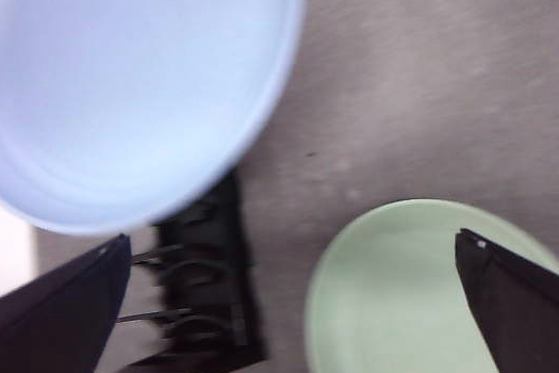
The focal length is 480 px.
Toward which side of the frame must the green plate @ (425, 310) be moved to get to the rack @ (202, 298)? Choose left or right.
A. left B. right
A. left
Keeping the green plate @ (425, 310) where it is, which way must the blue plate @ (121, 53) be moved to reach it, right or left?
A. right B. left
A. right
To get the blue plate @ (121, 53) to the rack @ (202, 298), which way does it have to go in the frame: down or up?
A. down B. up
A. down
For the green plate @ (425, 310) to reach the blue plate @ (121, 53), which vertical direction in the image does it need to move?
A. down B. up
B. up
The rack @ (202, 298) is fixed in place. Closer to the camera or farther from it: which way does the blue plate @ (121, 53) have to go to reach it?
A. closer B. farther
B. farther
